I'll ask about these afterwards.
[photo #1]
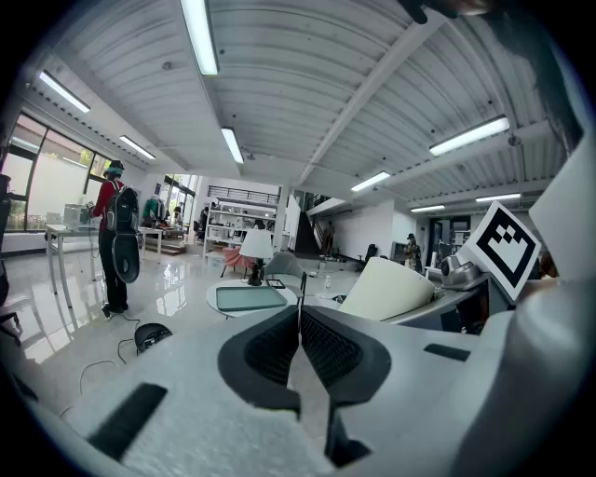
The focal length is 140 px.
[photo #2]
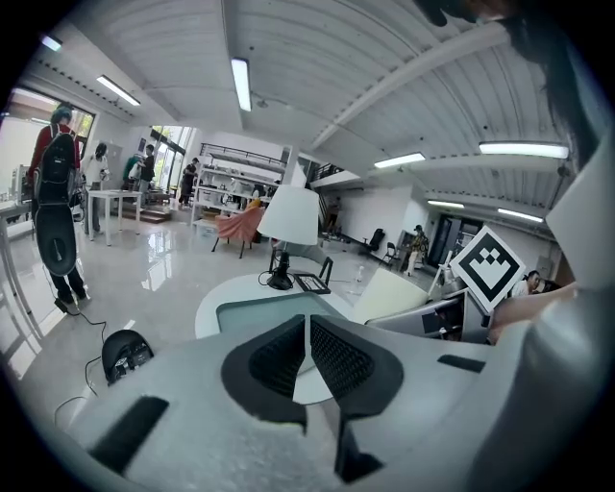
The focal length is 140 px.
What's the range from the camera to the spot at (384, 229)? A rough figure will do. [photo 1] 4.6 m
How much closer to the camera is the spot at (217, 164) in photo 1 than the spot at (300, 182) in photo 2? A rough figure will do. 2.1 m
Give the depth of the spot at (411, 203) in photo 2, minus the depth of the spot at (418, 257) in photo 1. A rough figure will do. 0.6 m
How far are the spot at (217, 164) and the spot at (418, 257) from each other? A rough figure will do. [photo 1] 6.5 m
